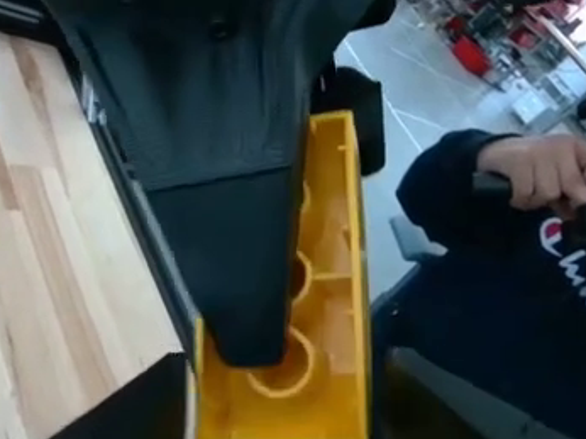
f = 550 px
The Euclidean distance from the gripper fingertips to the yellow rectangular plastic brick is 0.5 in.
